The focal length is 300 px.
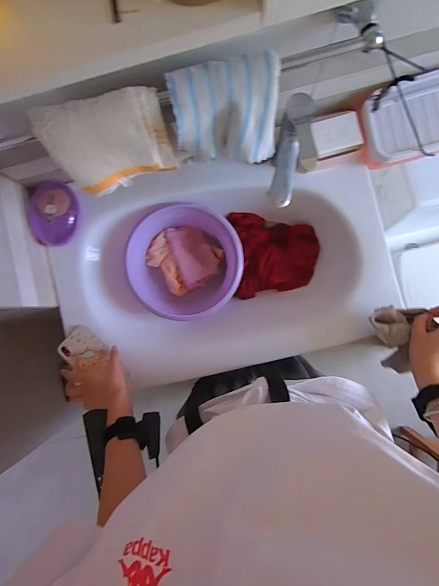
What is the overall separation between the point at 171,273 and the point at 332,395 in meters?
0.42

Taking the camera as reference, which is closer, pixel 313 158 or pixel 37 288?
pixel 313 158

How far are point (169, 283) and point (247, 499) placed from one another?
51.8 cm

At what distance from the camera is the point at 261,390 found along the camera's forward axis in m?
0.46

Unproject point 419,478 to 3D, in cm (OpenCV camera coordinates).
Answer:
(13.8, 12.8, 20.4)

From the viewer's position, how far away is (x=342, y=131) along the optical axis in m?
0.57

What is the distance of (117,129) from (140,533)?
440mm

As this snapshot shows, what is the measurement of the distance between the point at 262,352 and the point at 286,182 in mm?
400

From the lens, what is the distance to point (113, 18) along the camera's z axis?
0.23 metres

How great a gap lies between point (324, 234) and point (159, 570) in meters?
0.63

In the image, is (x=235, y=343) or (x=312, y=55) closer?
(x=312, y=55)

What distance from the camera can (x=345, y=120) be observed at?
566mm

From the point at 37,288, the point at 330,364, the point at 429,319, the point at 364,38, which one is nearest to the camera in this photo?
the point at 364,38

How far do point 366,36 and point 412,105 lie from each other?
0.839 feet

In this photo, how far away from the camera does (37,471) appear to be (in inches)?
62.46

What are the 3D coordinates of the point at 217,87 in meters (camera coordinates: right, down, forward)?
(-0.003, -0.254, 0.365)

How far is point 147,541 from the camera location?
0.726 feet

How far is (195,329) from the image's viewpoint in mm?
729

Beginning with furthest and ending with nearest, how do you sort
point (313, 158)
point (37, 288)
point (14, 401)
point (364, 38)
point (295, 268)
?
point (14, 401), point (295, 268), point (37, 288), point (313, 158), point (364, 38)

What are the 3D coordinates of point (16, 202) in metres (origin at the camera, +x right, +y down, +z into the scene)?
(-0.399, -0.179, 0.581)

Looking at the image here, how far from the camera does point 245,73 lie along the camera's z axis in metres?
0.36

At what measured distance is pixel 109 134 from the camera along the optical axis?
1.297 feet
